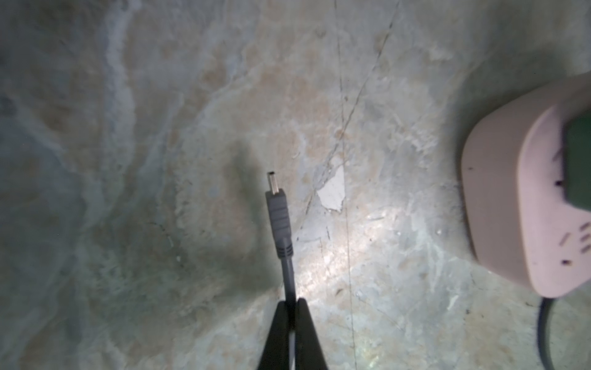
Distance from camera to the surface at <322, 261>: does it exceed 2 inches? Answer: Yes.
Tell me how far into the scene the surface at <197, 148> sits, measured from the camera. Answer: Looks like 3.5 inches.
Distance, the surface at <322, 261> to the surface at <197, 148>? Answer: It comes to 3.2 inches.
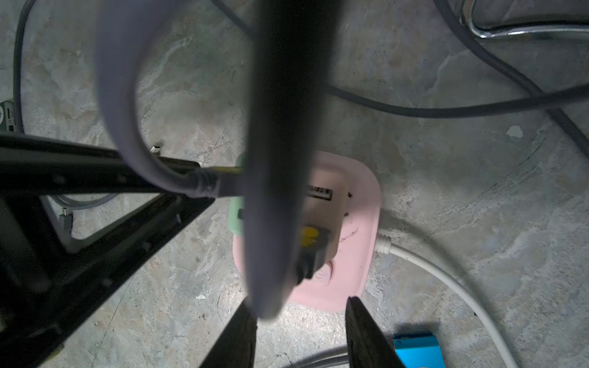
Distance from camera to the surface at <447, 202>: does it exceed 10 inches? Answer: No.
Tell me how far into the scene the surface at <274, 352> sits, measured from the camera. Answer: Looks like 7.9 inches.
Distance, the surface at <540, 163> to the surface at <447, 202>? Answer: It comes to 2.2 inches.
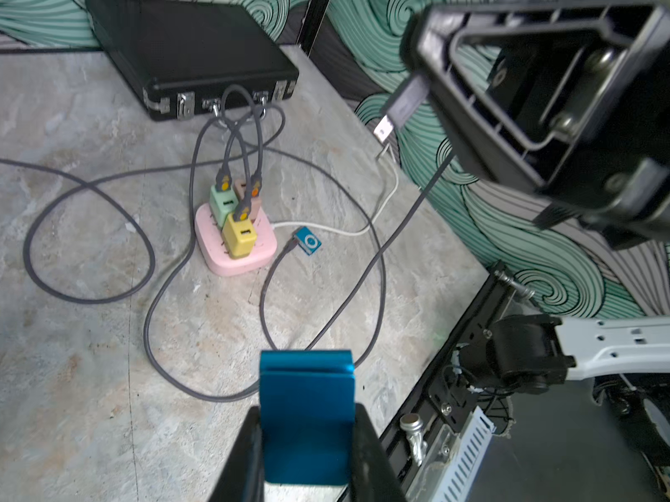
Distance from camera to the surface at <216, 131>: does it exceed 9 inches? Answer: Yes.
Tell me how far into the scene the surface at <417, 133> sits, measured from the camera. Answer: Looks like 27.7 inches.
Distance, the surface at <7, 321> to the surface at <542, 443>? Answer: It comes to 29.1 inches.
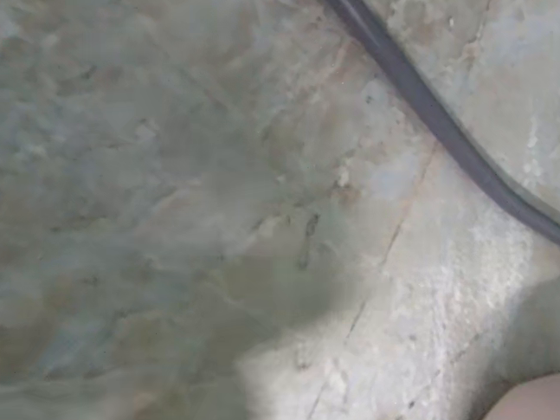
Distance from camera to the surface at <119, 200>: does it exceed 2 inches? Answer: Yes.
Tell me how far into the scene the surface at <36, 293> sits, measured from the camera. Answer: Looks like 3.4 inches.
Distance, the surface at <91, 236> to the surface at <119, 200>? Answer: It comes to 0.2 inches.
